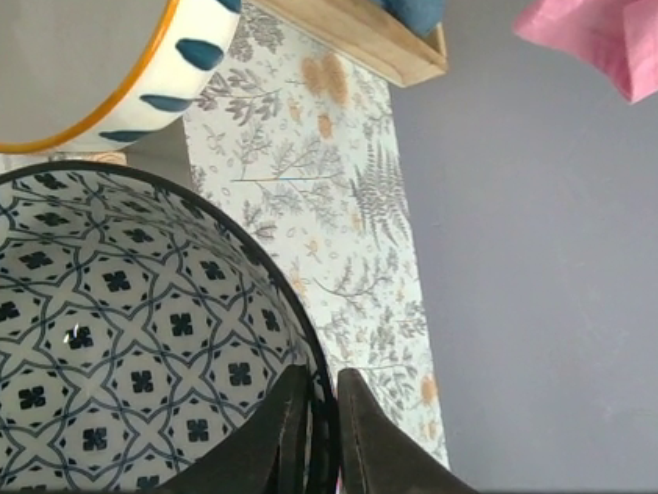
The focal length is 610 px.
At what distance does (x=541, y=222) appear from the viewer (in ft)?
2.010

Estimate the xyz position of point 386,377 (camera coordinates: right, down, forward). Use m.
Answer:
(0.049, 0.111, 0.510)

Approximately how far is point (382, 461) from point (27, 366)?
0.445 ft

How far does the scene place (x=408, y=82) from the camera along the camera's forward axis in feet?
2.099

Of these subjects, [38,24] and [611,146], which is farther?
[611,146]

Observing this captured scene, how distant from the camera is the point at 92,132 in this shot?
0.158m

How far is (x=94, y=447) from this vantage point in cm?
17.7

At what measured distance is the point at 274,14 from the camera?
44.7 cm

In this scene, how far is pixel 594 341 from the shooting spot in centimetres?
59.3

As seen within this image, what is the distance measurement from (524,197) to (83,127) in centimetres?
53.1

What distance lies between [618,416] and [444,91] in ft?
1.233

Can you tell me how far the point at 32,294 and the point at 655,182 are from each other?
0.557m

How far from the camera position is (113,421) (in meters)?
0.180

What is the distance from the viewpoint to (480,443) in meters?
0.647

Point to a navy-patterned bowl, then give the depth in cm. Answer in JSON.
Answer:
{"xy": [96, 336], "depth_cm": 18.1}

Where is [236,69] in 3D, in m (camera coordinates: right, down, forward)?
(-0.059, -0.113, 0.398)

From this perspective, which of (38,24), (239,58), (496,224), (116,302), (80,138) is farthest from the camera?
(496,224)

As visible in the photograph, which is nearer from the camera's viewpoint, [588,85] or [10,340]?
[10,340]
